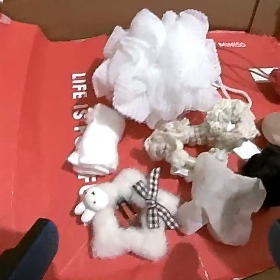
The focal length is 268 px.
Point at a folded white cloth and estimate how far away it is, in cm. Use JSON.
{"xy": [99, 144], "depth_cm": 17.7}
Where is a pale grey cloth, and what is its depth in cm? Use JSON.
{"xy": [219, 201], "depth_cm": 15.7}
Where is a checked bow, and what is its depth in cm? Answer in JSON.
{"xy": [151, 197], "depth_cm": 16.3}
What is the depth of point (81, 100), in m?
0.218
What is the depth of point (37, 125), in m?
0.194
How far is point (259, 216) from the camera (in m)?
0.177
